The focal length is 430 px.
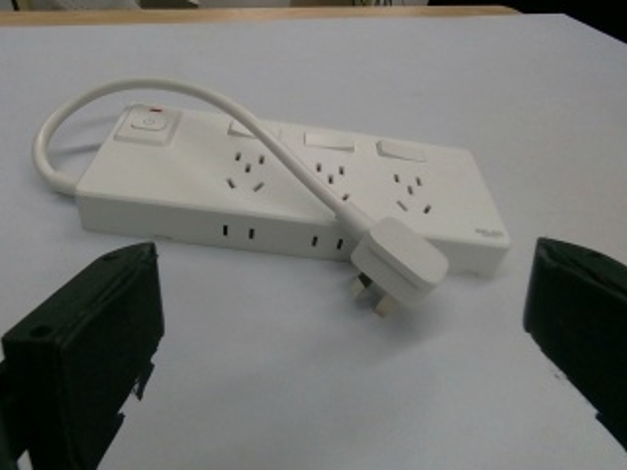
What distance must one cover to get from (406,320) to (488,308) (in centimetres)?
4.6

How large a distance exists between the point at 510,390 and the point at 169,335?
147mm

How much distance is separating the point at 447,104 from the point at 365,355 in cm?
26.9

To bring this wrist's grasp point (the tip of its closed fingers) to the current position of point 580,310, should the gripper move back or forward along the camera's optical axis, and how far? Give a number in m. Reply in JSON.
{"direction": "back", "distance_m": 0.035}

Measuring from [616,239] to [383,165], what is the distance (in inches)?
6.36

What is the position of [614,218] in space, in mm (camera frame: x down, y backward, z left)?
(-11, -293, -203)

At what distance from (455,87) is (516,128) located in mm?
72

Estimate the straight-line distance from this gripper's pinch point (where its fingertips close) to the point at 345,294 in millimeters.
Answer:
96

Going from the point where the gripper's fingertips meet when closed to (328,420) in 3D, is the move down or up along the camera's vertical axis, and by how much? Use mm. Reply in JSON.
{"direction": "down", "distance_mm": 63}

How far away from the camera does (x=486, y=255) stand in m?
0.220

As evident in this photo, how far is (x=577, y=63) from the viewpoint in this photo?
0.510 meters

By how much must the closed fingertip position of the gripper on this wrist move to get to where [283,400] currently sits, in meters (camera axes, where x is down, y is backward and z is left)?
(0.057, -0.051, 0.017)

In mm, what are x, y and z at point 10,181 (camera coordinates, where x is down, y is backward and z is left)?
(-29, -221, 163)

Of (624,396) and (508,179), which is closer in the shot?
(624,396)

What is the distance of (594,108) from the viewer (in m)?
0.421

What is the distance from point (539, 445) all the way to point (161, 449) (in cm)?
14.4

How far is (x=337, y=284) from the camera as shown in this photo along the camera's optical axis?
0.210 meters

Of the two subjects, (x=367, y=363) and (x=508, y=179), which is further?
(x=508, y=179)

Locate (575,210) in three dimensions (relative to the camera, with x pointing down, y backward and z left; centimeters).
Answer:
(-1.6, -29.2, -17.6)

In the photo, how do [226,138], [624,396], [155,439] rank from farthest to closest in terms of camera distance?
[226,138]
[155,439]
[624,396]

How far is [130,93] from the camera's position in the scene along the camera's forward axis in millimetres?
303

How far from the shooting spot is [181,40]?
1.242ft

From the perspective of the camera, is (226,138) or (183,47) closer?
(226,138)

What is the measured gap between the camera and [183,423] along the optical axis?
0.152 metres

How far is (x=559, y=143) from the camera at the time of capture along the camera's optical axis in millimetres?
356

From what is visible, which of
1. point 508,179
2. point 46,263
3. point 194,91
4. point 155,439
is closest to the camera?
point 155,439

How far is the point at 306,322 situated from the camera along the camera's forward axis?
0.628ft
